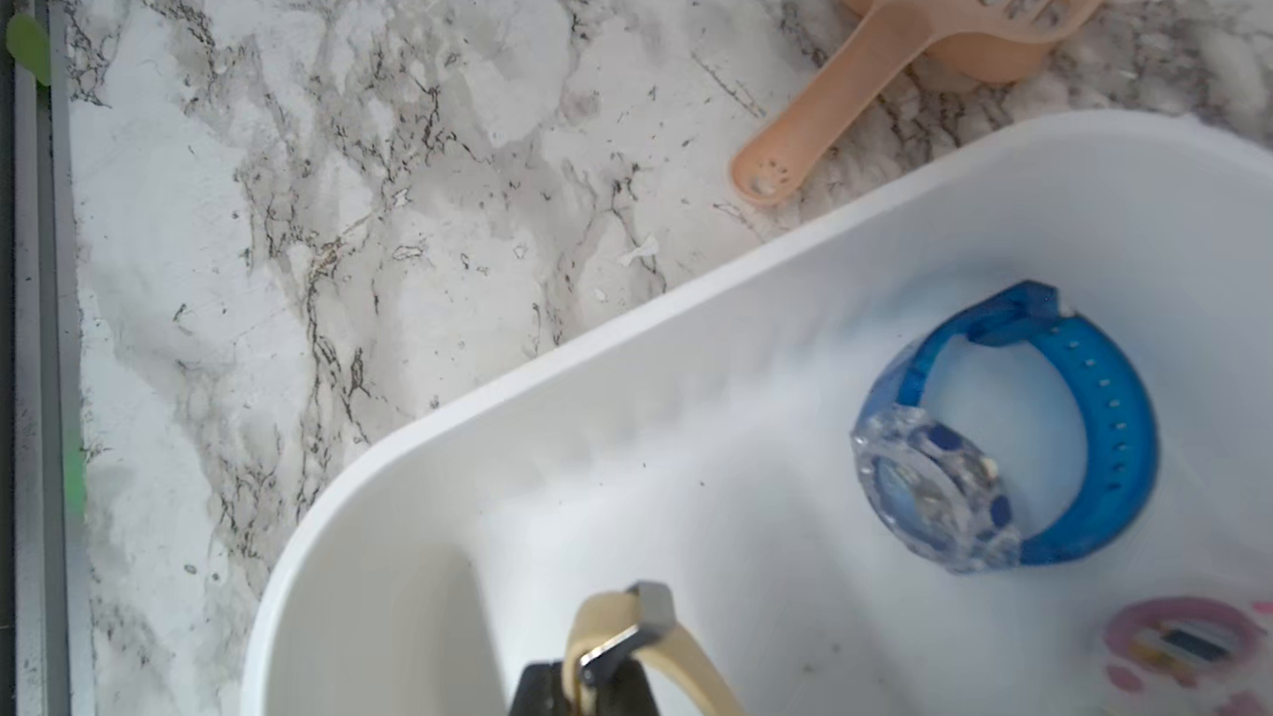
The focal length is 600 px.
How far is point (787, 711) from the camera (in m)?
0.154
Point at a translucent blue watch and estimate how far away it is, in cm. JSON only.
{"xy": [928, 478], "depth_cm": 14.1}
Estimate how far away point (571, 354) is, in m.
0.128
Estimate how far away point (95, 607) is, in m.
0.188
